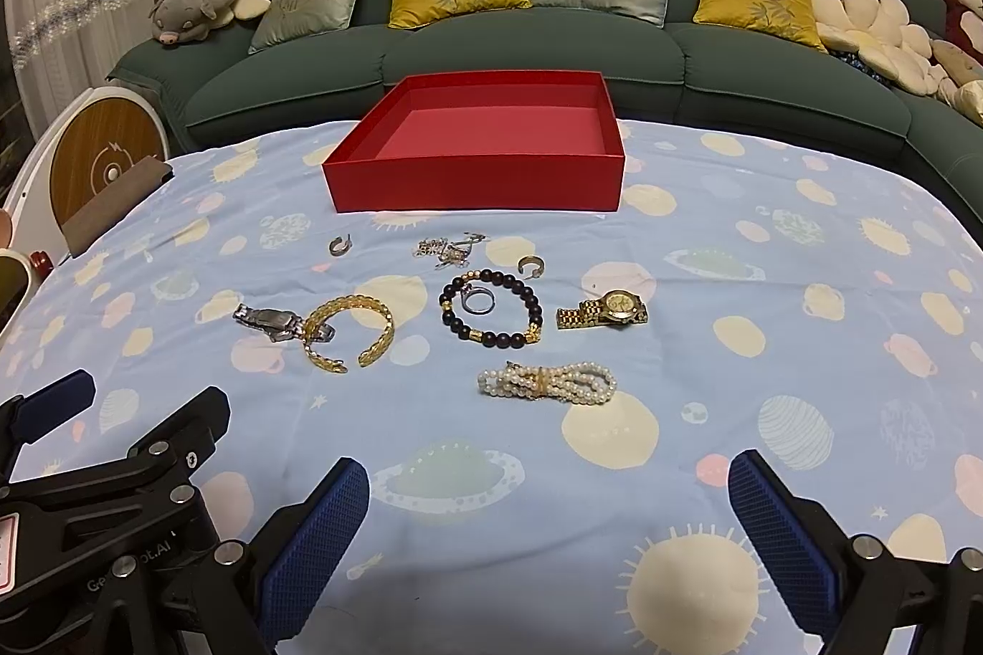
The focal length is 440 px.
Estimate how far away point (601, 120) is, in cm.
43.7
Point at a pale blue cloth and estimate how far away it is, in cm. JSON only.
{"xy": [470, 640], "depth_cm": 14.5}
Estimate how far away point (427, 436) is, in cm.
21.0
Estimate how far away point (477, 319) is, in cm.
26.3
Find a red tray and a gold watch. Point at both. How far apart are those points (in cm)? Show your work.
Red tray: pixel (494, 138), depth ≈ 43.2 cm
Gold watch: pixel (617, 307), depth ≈ 25.5 cm
Difference across the image ≈ 20.9 cm
Depth difference = 43.2 − 25.5 = 17.7 cm
Total distance = √(difference across the image² + depth difference²) = √(20.9² + 17.7²) = 27.4 cm
